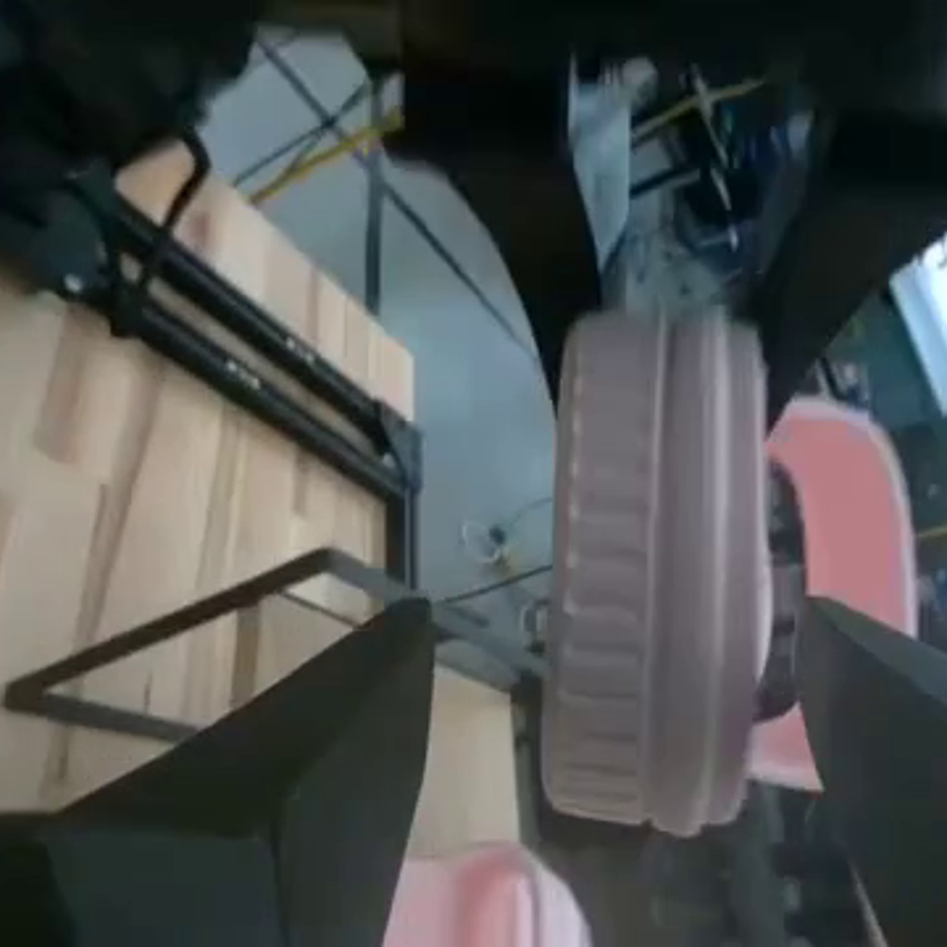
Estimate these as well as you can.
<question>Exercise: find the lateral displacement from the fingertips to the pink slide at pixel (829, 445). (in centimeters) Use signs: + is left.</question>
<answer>-5.8</answer>
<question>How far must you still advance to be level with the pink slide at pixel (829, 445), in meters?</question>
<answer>0.103</answer>
